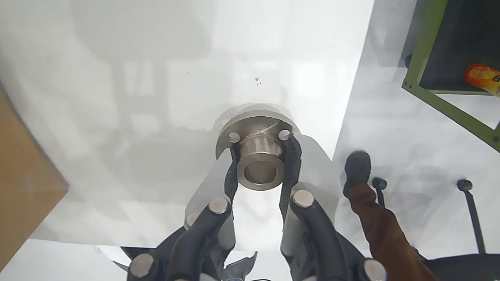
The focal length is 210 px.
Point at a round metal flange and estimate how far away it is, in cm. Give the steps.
Pixel: (258, 134)
Edges: (242, 184), (266, 110)
Span in the image = √((266 − 242)² + (184 − 110)²) = 78 px
Physical span ≈ 4.8 cm
Distance = focal length × physical span / span in the image = 210 × 4.8 / 78 = 12.9 cm
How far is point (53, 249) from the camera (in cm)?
133.3
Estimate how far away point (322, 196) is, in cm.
9.4
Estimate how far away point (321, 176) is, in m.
0.099
